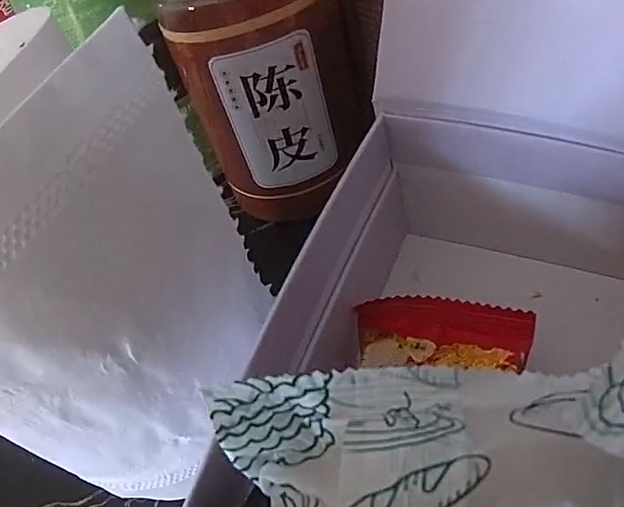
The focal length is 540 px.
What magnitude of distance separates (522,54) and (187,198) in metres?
0.095

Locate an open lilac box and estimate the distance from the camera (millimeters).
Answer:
(356,192), 147 millimeters

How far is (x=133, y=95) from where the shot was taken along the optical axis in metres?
0.090

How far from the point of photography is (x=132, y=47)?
0.289 ft

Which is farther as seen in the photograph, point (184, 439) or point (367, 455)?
point (184, 439)

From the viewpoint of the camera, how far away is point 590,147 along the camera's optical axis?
132 mm

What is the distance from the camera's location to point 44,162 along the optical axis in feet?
0.258

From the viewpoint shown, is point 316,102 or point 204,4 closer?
point 204,4

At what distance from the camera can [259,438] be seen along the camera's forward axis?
94 millimetres

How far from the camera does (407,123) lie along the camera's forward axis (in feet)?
0.507

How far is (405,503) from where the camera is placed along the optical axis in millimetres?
76

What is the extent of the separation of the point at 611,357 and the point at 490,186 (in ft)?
0.217

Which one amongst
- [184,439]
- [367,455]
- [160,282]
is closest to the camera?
[367,455]

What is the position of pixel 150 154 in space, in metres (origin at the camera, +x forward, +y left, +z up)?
(0.097, 0.030, 0.019)

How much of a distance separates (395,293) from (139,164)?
0.354 feet

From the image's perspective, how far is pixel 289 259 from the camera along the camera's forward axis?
0.660 ft

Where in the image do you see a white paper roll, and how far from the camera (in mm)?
(3, 262), 79 mm

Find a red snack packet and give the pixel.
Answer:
[444,341]

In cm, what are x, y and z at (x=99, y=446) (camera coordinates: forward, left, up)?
(12.0, 5.4, -4.4)

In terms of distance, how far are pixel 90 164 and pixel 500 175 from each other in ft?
0.381
